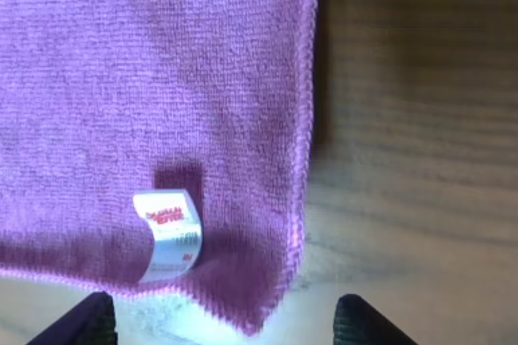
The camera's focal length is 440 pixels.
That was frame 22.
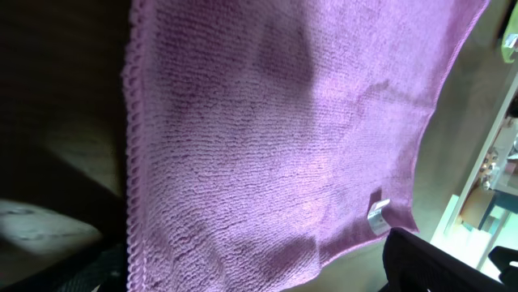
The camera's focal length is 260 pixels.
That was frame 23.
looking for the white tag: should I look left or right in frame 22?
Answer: left
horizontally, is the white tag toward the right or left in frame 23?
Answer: right
